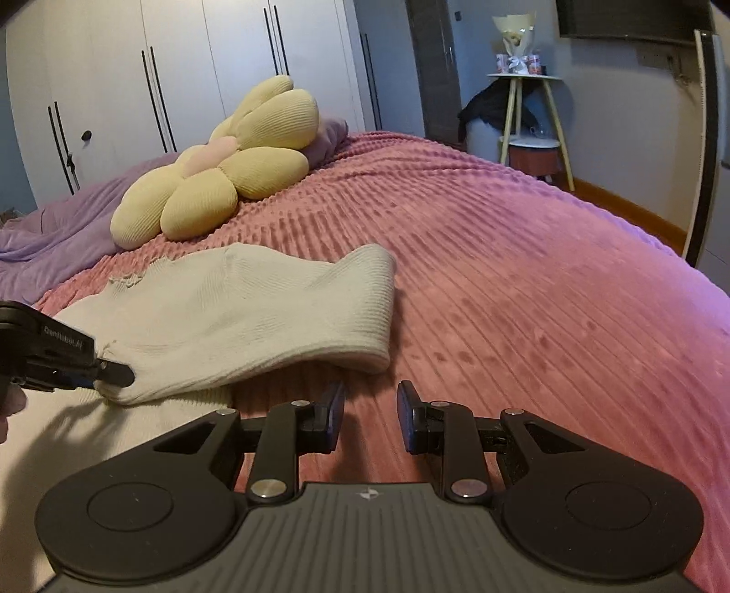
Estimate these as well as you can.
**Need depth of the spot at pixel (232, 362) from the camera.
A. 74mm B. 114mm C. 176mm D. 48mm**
C

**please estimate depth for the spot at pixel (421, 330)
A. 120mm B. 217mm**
B

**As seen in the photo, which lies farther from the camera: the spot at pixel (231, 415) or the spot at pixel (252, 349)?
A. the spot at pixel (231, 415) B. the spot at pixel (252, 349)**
B

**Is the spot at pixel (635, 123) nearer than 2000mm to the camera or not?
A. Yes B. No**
A

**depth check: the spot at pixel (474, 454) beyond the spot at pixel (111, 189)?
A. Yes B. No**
B

